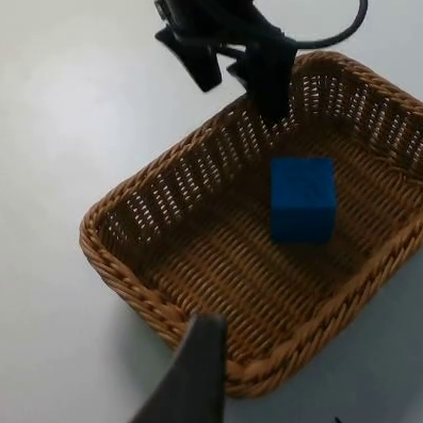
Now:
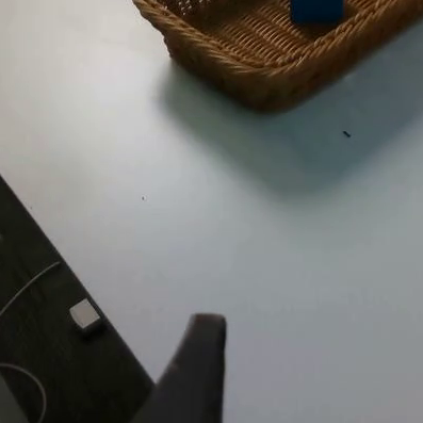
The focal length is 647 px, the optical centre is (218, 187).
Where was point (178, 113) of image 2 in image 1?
[138, 382]
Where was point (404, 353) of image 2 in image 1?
out of view
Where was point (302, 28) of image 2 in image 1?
[284, 249]
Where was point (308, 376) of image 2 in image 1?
out of view
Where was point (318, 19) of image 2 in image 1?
[303, 240]
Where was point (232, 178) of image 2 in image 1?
out of view
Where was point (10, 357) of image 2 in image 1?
out of view
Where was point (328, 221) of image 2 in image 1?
out of view
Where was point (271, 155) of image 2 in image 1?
out of view
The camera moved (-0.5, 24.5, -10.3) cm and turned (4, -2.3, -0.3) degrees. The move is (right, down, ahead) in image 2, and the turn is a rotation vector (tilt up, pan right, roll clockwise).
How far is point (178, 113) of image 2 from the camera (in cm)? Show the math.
Same point in image 1: (138, 382)
Lens distortion: small
Without the rotation = (138, 382) rotated by (-4, 2.3, 0.3) degrees = (162, 431)
Shift in y = 431 - 113 = 318 px
Pixels from centre = 431 - 187 = 244 px
Depth = (focal length * move down - pixels from centre * move ahead) / shift = (647 * 24.5 - 244 * (-10.3)) / 318 = (15851.5 - (-2513.2)) / 318 = 18364.7 / 318 = 57.8 cm
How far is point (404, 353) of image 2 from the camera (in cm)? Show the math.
Same point in image 1: out of view, so can't triangulate
Depth by eye ~ 41.6 cm
